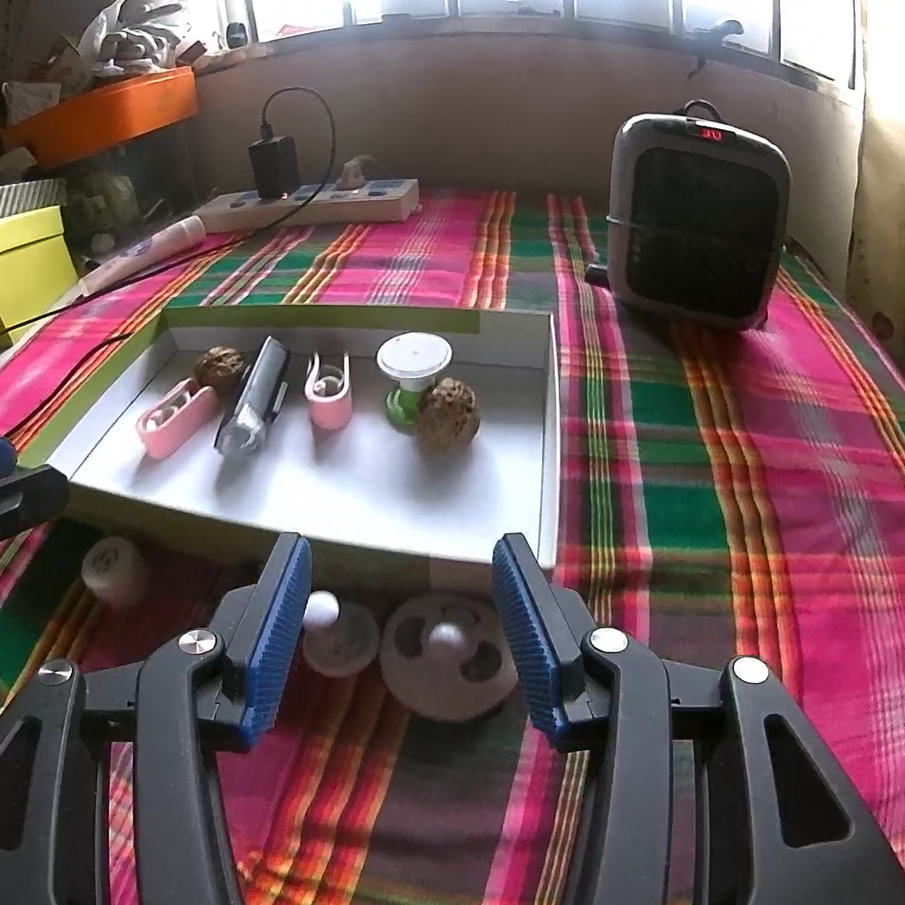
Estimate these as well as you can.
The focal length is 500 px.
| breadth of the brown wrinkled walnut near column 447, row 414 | 2.6cm. |
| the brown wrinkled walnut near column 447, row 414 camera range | 20.7cm. |
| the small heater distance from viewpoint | 22.9cm. |
